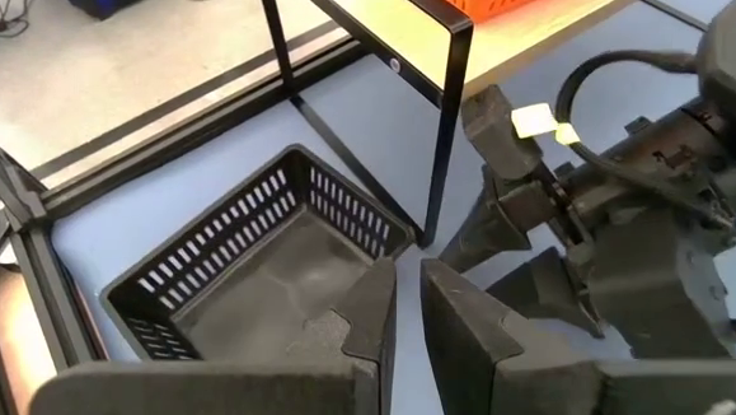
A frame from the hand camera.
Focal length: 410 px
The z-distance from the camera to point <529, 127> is 0.179 m.
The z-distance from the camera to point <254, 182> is 0.273 m.
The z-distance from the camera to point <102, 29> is 1.901 m.
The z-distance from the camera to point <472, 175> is 0.334 m.
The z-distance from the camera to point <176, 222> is 0.320 m.
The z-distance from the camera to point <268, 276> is 0.290 m.
